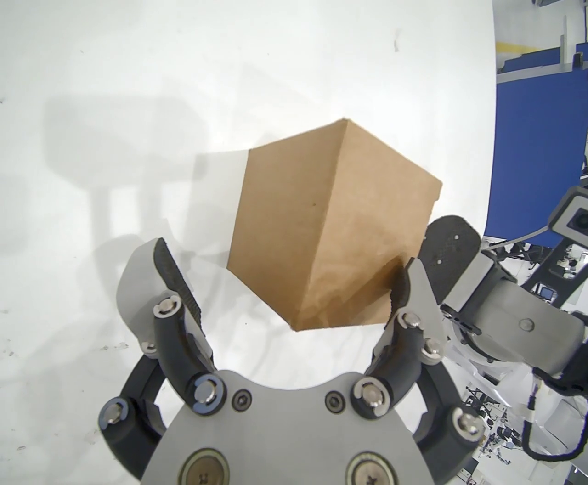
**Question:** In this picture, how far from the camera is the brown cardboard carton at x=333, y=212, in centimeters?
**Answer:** Looks like 8.5 centimeters.

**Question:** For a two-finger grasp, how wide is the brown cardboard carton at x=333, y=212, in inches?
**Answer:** I'd say 4.1 inches.

